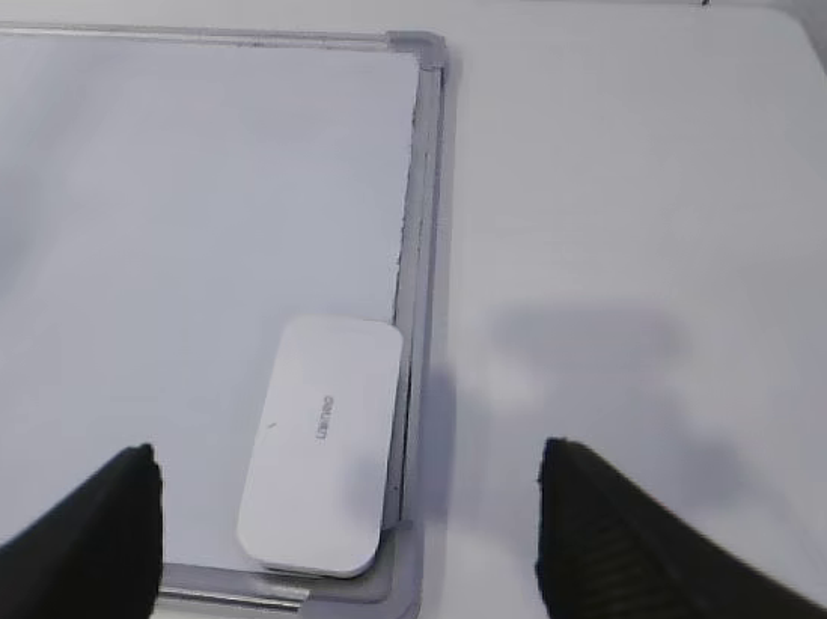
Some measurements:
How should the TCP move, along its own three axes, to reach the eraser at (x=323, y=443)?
Left: 0.3 inches, down: 4.3 inches and forward: 7.2 inches
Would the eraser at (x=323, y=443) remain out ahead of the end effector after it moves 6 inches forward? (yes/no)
Yes
